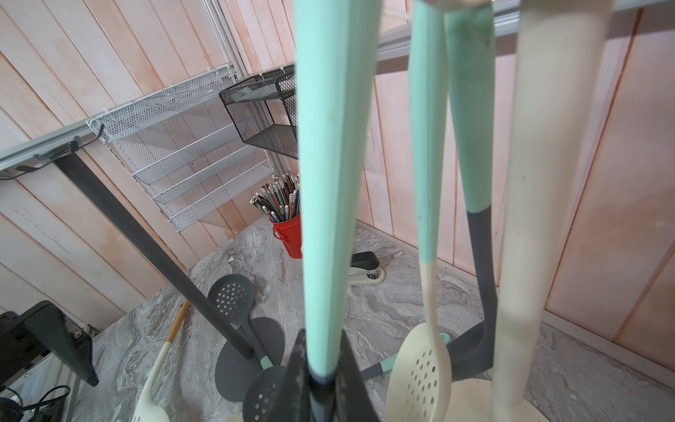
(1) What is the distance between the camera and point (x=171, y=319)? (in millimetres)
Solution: Point (x=171, y=319) sits 602 mm from the camera.
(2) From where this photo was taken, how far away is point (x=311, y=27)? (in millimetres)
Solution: The estimated depth of point (x=311, y=27) from the camera is 40 mm.
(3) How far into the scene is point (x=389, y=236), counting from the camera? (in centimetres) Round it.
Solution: The camera is separated from point (x=389, y=236) by 57 cm.
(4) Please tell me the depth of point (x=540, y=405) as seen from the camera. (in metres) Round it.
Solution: The distance between the lens and point (x=540, y=405) is 0.28 m.
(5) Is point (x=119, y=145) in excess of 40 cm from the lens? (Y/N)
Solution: Y
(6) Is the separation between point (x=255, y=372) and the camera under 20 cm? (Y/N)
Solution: N
